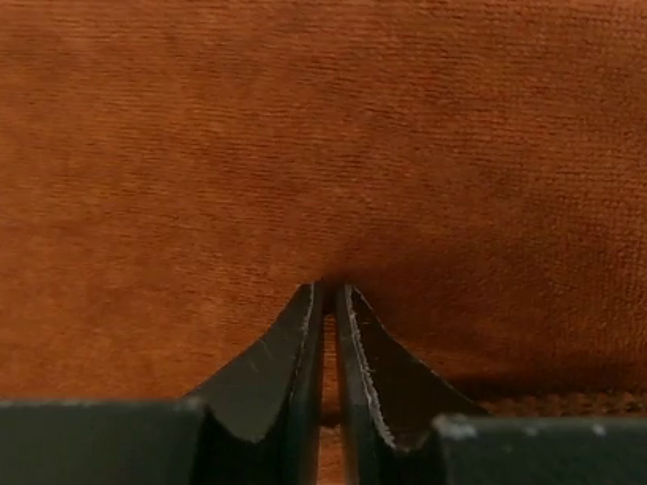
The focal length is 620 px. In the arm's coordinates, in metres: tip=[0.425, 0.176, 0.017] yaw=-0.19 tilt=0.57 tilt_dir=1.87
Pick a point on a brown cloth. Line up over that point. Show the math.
Brown cloth: pixel (84, 182)
Going straight down, the gripper lands at: (333, 290)
Error right in the picture ≈ -0.069 m
Error up in the picture ≈ 0.021 m
Picture right, in the arm's axes = (cos(yaw), sin(yaw)) = (cos(-0.19), sin(-0.19)) = (0.982, -0.189)
Picture up, in the arm's axes = (-sin(yaw), cos(yaw)) = (0.189, 0.982)
Move = error right × picture right + error up × picture up = -0.069 × (0.982, -0.189) + 0.021 × (0.189, 0.982) = (-0.064, 0.034) m
Target = tip + move = (0.425, 0.176) + (-0.064, 0.034) = (0.361, 0.210) m
Length of the move = √((-0.064)² + 0.034²) = 0.072 m
Lined up before moving (within 0.02 m)? 0.072 ≥ 0.02, so no
